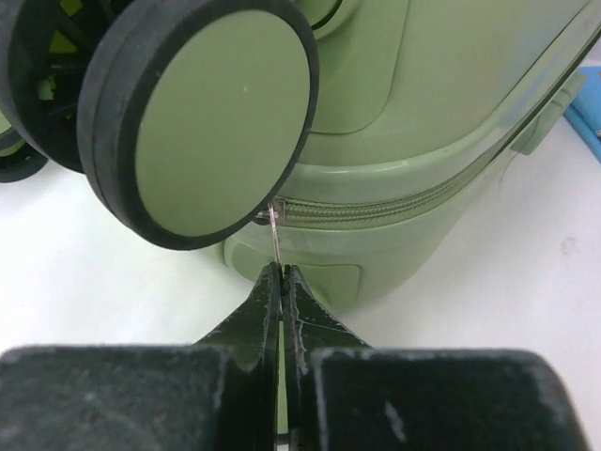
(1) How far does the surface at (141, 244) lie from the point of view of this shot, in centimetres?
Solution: About 28.1 cm.
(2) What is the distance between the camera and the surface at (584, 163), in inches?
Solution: About 13.7 in.
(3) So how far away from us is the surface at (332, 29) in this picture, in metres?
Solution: About 0.108 m.
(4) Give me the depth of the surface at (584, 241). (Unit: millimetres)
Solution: About 292 mm.
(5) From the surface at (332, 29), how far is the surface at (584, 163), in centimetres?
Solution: About 33.2 cm.
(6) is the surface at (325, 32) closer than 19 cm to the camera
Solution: Yes.
